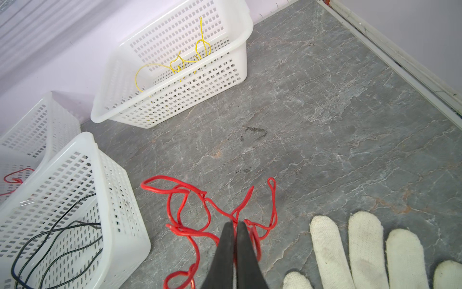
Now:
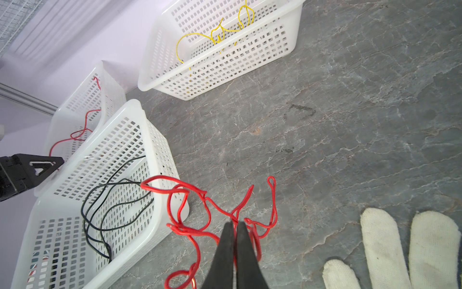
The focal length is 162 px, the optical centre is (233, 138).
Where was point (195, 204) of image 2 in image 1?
[158, 238]
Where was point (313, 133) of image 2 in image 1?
[266, 152]
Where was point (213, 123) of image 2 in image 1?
[175, 150]
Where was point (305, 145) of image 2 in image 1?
[261, 164]
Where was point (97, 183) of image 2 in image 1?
[38, 232]
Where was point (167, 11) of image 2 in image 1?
[125, 43]
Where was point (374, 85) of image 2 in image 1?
[310, 107]
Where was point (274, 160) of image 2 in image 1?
[234, 181]
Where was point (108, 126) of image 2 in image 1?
[53, 163]
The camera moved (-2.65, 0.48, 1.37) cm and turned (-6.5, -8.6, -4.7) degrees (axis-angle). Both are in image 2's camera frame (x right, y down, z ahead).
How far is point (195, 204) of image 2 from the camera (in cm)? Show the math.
Same point in image 1: (158, 238)
Lens distortion: small, but non-square pixels can throw off triangulation
Depth by eye ≈ 29.4 cm
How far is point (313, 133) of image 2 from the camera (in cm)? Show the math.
Same point in image 1: (266, 152)
Lens distortion: small
Corrected for the turn = (266, 152) rotated by (6.5, 8.6, 4.7) degrees = (292, 138)
Shift in x = 292 - 313 = -21 px
Pixels from centre = 292 - 233 = 59 px
Depth = (focal length * move right - pixels from centre * move ahead) / shift = (162 * (-2.65) - 59 * 1.37) / (-21) = (-429.3 - 80.83) / (-21) = -510.13 / (-21) = 24.3 cm
